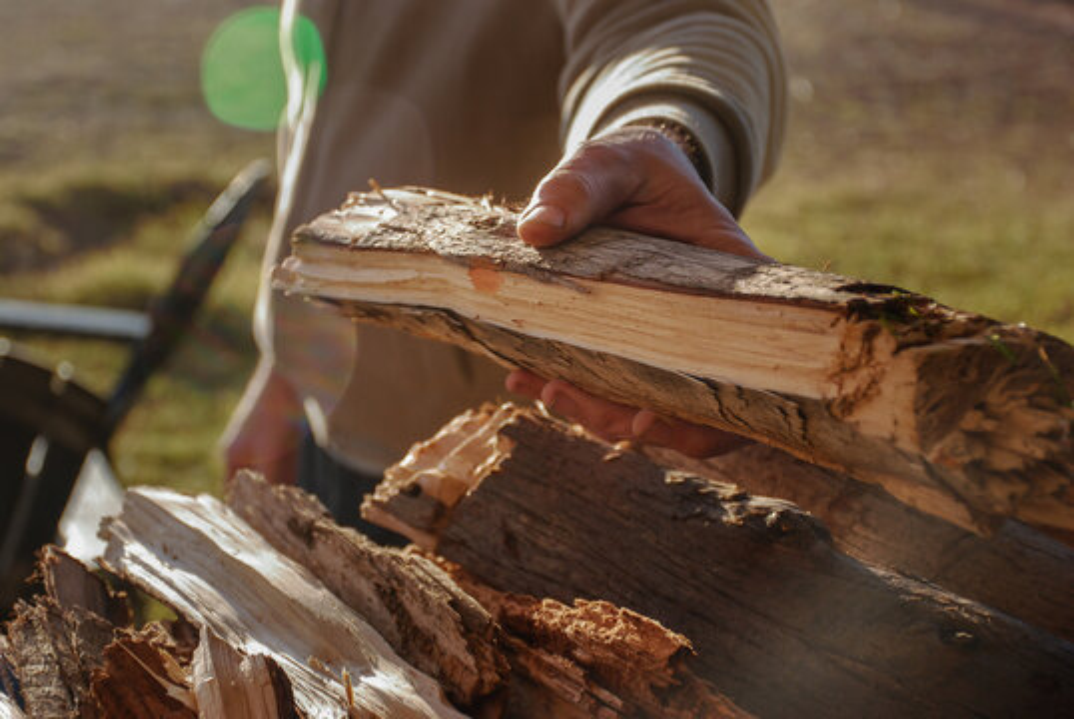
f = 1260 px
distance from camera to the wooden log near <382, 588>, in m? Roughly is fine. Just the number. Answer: 0.64
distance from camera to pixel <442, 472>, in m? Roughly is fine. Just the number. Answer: 0.74
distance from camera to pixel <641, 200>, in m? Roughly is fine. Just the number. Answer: 0.65
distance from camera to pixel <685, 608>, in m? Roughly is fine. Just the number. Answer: 0.62
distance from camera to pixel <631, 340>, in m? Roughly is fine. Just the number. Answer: 0.59
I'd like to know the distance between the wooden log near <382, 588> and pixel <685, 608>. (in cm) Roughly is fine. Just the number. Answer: 15
